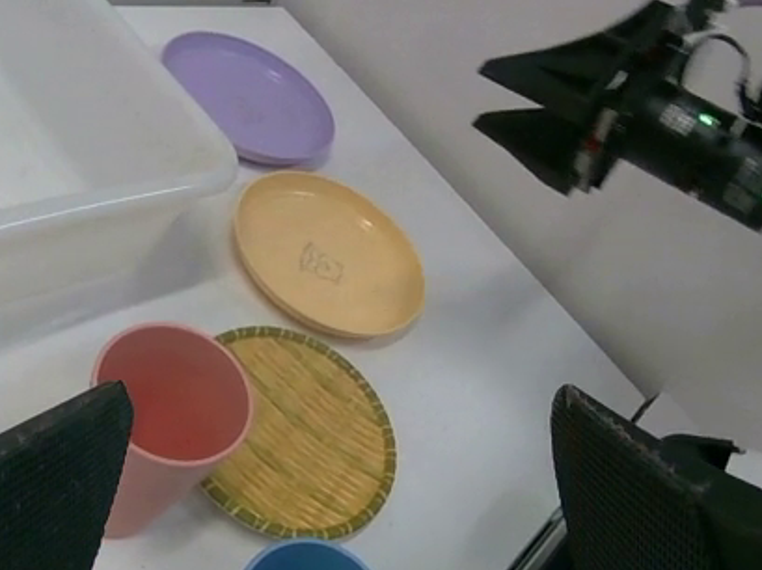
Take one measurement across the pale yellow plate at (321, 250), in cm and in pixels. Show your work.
Physical size ≈ 19.9 cm
Edges: (240, 197), (417, 315)
Size in pixels = √((417 − 240)² + (315 − 197)²) = 213 px
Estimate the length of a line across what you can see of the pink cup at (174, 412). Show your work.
Physical size ≈ 9.2 cm
Edges: (168, 324), (181, 495)
Size in pixels = √((181 − 168)² + (495 − 324)²) = 171 px
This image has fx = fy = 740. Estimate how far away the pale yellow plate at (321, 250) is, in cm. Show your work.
Depth = focal length × physical size / size in pixels = 740 × 19.9 / 213 = 69.1 cm
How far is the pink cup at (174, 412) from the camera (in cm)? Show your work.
Depth = focal length × physical size / size in pixels = 740 × 9.2 / 171 = 39.8 cm
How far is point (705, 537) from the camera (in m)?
0.08
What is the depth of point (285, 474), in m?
0.53
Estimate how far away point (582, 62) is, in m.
0.47
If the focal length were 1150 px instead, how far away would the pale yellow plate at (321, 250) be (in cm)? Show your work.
Depth = focal length × physical size / size in pixels = 1150 × 19.9 / 213 = 107.4 cm
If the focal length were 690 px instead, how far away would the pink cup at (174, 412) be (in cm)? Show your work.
Depth = focal length × physical size / size in pixels = 690 × 9.2 / 171 = 37.1 cm
